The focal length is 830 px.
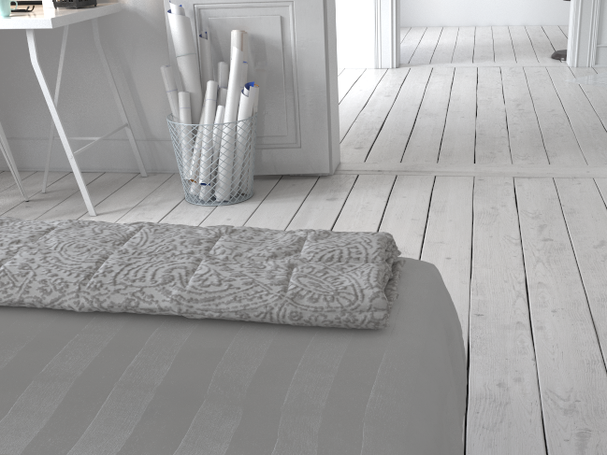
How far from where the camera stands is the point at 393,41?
21.5 ft

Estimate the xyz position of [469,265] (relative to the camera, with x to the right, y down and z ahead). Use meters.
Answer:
(0.55, 0.13, 2.73)

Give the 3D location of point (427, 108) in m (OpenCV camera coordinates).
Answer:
(0.77, -0.73, 5.12)

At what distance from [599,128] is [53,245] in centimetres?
376

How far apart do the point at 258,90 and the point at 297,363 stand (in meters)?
2.51

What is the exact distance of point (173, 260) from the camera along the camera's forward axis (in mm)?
1262

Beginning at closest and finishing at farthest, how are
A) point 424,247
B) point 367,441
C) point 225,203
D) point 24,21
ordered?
1. point 367,441
2. point 424,247
3. point 24,21
4. point 225,203

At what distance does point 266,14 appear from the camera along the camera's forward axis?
140 inches

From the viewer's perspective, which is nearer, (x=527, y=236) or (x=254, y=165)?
(x=527, y=236)

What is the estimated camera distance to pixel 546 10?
8.85m

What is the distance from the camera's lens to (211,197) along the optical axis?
11.7 feet

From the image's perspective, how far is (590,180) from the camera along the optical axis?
356cm

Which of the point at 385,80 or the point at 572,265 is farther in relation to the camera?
the point at 385,80

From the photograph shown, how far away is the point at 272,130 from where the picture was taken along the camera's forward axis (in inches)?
146

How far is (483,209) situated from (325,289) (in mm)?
2229

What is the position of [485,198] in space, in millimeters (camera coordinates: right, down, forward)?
(753, -120, 3400)

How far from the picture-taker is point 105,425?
3.08 ft

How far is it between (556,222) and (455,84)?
2.92 metres

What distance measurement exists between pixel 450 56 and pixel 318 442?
257 inches

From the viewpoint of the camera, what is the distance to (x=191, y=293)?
3.82ft

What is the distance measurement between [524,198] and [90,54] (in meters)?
2.04

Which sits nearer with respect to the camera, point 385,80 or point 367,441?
point 367,441

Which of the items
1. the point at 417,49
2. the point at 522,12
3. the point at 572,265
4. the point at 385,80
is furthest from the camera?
the point at 522,12
